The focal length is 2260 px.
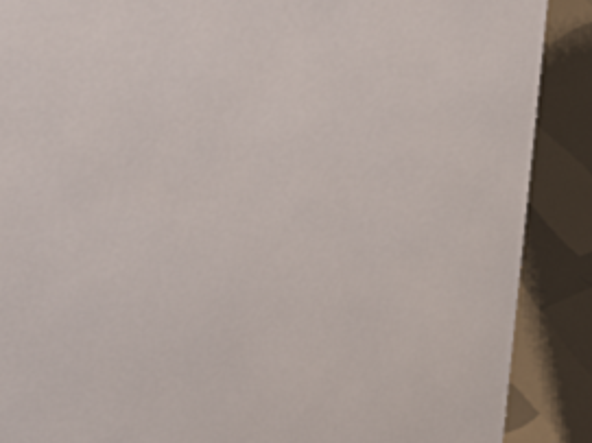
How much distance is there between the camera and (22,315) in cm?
31.7

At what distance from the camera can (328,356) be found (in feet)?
1.172

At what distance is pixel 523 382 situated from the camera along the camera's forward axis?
470mm

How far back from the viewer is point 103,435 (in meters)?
0.341

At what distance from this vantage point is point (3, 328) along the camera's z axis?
0.317m

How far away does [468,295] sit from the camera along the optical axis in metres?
0.366
